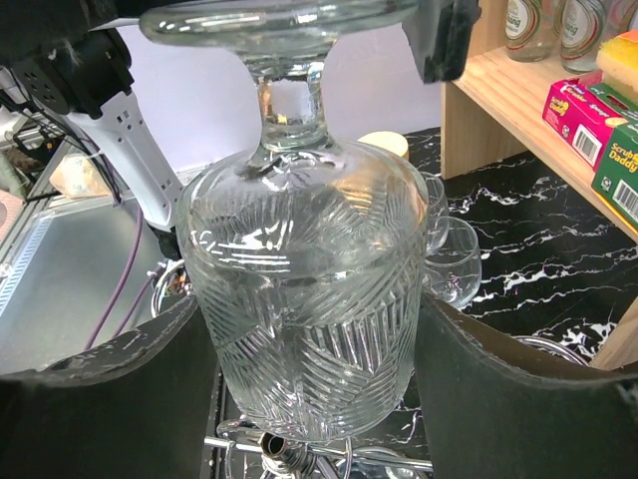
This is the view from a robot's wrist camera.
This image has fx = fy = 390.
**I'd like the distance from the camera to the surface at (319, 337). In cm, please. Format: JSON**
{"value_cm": 9.4}

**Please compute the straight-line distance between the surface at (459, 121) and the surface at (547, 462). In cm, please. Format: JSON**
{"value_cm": 63.0}

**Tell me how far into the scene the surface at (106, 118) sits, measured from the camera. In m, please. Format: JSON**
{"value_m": 0.419}

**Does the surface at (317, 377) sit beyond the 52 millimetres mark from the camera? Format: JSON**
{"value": true}

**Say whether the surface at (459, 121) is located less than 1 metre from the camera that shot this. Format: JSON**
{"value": true}

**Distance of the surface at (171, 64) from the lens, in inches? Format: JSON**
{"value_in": 28.5}

